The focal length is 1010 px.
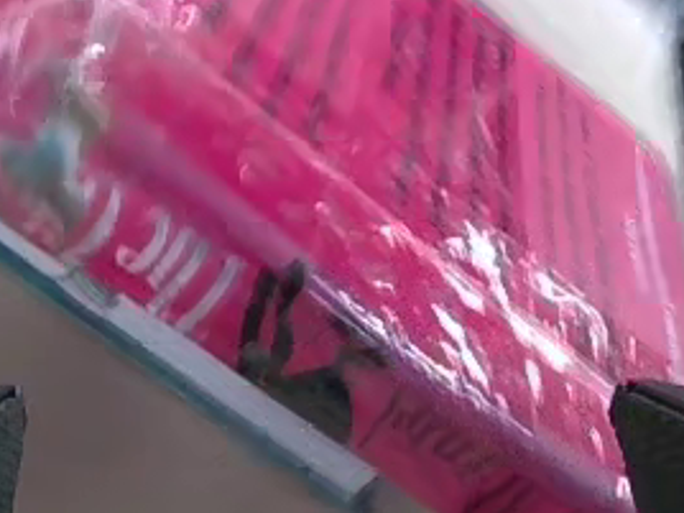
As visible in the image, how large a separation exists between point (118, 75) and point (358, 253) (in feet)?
0.142

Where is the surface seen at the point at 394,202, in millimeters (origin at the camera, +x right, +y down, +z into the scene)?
(8, -9, 171)

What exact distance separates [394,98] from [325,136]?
0.036 m

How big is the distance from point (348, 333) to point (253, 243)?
0.061 ft

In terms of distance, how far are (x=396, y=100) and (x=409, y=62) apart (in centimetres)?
2.1

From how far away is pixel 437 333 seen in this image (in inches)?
6.04

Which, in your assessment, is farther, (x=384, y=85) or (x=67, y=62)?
(x=384, y=85)

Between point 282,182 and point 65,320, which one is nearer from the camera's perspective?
point 282,182

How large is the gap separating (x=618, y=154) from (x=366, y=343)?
152 mm

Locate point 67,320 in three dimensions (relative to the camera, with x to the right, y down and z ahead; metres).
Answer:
(-0.054, 0.012, 0.194)

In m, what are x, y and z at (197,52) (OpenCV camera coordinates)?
(-0.022, -0.031, 0.157)

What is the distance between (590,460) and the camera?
0.158 m

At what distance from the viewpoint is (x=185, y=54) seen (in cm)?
15.3

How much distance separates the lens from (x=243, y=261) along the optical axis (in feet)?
0.456

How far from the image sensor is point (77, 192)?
135 millimetres

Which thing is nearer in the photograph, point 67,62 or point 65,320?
point 67,62

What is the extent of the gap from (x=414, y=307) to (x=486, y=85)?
0.337ft

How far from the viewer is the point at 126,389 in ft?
0.634

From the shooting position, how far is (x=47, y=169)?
134mm

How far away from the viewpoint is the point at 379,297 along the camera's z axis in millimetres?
148

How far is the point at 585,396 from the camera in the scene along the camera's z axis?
0.171m
